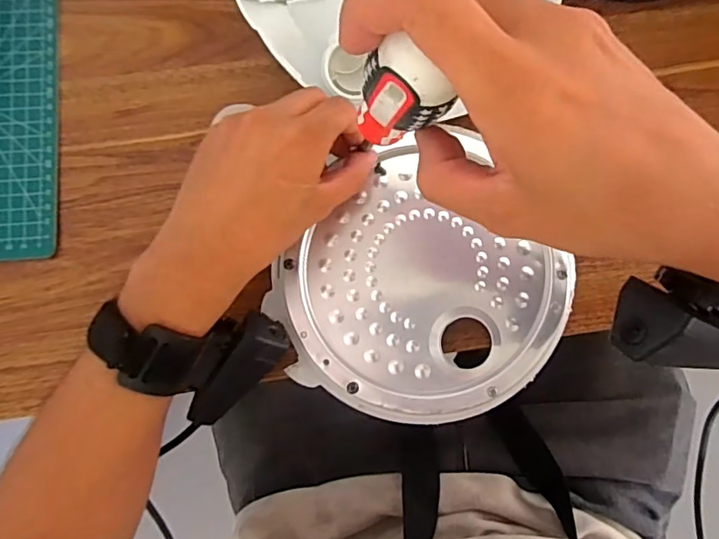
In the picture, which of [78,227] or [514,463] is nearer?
[78,227]

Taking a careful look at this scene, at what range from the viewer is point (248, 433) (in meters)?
0.529

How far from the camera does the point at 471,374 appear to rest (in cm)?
34.6

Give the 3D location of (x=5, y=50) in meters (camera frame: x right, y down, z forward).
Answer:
(-0.241, -0.152, 0.410)

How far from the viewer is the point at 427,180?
205 mm

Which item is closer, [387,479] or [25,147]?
[25,147]

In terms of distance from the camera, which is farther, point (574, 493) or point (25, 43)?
point (574, 493)

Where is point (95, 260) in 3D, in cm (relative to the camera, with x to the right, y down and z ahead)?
(-17.5, -0.6, 39.3)

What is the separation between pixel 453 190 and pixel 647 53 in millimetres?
278

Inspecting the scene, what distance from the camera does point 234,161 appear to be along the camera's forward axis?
28.9cm

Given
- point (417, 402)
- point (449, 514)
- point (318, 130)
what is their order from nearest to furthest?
1. point (318, 130)
2. point (417, 402)
3. point (449, 514)

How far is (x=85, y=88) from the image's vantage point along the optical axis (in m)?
0.403

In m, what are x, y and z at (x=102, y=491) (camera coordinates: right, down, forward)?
(-0.132, 0.117, 0.304)

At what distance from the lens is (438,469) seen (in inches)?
18.09

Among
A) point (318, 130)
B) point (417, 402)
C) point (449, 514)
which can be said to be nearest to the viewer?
point (318, 130)

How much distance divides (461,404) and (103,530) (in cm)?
21.0

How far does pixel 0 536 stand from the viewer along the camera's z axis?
29.3 cm

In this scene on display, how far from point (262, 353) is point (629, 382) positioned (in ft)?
1.196

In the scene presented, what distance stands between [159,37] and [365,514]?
15.68 inches

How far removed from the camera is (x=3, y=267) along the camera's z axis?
39.7 centimetres

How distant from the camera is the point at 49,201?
396mm

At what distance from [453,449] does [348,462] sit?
0.323 ft

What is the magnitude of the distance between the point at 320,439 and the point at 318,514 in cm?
7.1
